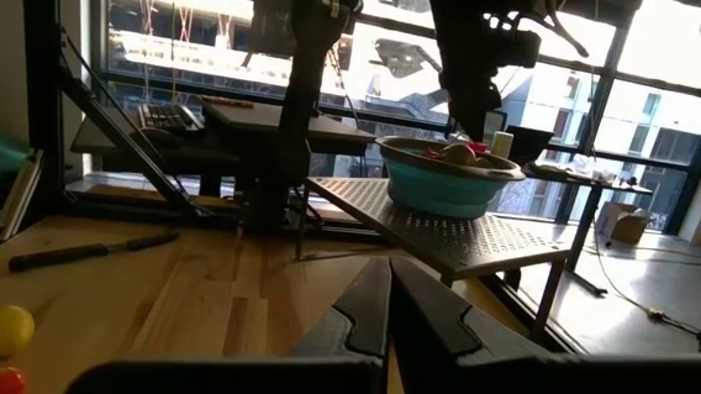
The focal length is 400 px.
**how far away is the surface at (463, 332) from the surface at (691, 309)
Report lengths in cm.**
377.7cm

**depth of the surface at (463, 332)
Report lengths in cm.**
6.4cm

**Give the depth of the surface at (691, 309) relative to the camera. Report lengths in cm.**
282.4cm

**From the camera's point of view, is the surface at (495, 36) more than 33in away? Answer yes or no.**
No

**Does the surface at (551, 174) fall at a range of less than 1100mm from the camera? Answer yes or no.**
No

